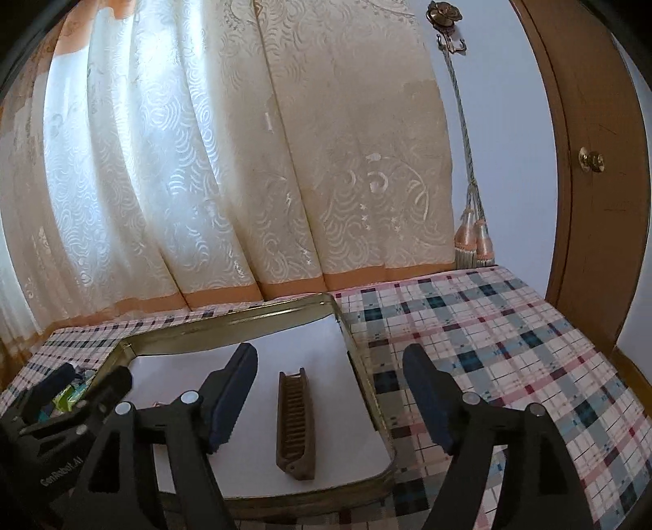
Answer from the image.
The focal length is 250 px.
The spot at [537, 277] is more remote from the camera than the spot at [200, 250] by 10 centimeters.
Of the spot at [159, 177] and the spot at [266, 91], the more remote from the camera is the spot at [159, 177].
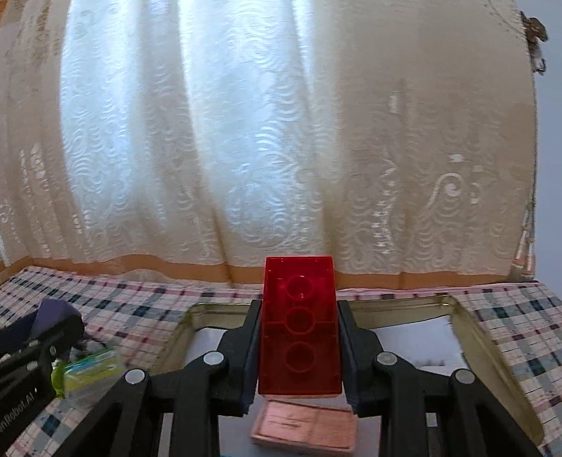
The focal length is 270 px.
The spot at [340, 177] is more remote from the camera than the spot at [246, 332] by 22 centimeters.
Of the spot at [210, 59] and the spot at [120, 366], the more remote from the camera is the spot at [210, 59].
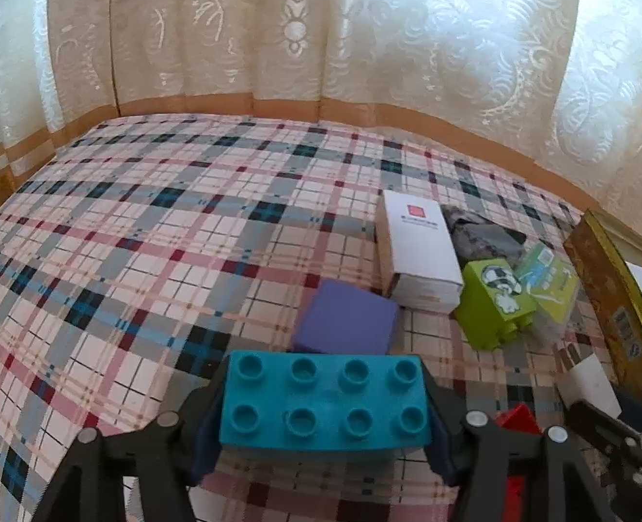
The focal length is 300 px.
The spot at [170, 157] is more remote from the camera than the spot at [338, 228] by 5 centimeters.
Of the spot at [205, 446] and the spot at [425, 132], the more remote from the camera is the spot at [425, 132].
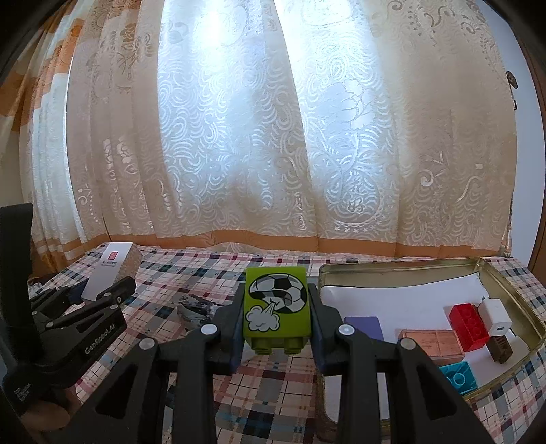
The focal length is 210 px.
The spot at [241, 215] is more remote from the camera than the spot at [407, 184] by 10 centimeters.
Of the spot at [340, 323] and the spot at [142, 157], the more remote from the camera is the spot at [142, 157].
